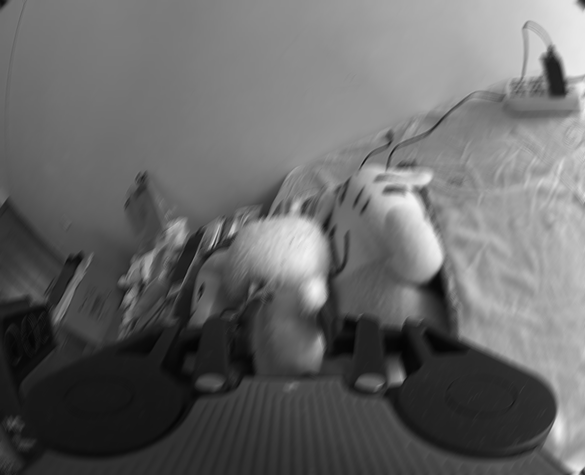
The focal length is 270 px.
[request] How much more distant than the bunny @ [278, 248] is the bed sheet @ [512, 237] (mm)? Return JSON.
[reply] {"value_mm": 64}
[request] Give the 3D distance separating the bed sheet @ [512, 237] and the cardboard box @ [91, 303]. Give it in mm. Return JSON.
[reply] {"value_mm": 1384}
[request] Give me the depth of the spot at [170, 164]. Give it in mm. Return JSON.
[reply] {"value_mm": 773}
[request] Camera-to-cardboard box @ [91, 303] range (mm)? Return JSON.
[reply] {"value_mm": 953}
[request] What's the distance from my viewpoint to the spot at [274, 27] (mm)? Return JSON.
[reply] {"value_mm": 441}
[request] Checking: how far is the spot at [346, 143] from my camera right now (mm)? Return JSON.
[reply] {"value_mm": 612}
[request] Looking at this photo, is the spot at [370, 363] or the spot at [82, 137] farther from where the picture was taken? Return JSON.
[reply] {"value": "spot at [82, 137]"}
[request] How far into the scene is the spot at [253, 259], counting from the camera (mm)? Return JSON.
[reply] {"value_mm": 168}
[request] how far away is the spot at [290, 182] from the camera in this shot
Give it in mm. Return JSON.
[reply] {"value_mm": 661}
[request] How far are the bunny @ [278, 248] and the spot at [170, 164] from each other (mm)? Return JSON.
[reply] {"value_mm": 750}
